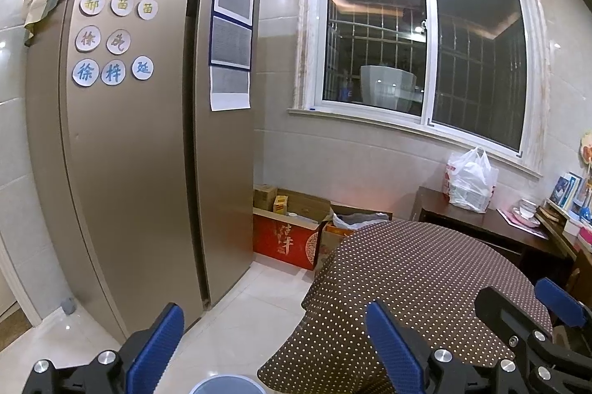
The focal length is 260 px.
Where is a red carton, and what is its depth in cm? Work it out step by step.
Location: (284, 238)
Opposite edges: (276, 258), (299, 192)
Span in pixels = √((299 − 276)² + (258 − 192)²) = 70 px
True span ≈ 46.0 cm
Depth = focal length × true span / span in pixels = 260 × 46.0 / 70 = 170.9 cm
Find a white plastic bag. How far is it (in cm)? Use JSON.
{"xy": [474, 177], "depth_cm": 95.9}
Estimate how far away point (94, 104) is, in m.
0.482
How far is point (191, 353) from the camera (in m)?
1.022
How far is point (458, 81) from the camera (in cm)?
100.9
